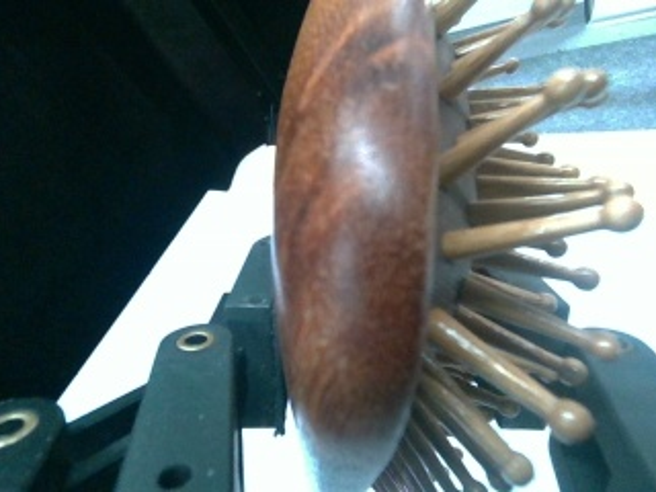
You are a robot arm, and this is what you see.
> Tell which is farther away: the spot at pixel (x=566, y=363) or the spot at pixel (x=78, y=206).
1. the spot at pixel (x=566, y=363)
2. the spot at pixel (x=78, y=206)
2.
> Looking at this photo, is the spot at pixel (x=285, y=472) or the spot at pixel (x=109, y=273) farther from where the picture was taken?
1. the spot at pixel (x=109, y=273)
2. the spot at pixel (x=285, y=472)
1.
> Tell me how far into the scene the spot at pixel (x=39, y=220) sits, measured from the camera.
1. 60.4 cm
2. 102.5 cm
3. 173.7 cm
2.
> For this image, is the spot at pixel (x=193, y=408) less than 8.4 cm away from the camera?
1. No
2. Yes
2.
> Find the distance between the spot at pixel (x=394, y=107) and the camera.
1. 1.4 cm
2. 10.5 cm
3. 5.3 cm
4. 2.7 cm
3.
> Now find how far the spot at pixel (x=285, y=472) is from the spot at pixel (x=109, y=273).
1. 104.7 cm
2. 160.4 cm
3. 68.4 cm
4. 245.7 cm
1.
